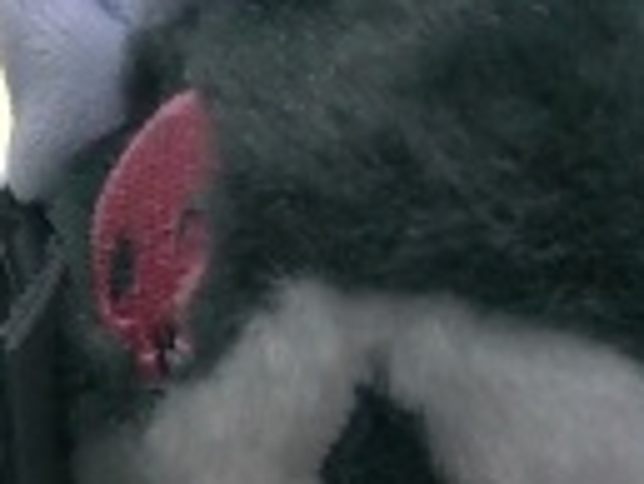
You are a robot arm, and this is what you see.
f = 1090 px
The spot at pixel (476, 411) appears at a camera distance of 7.0 centimeters.
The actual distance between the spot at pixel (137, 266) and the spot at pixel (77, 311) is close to 0.8 centimeters.
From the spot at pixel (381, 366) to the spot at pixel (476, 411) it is 0.7 centimeters.
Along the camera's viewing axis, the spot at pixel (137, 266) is 8.3 centimeters out.
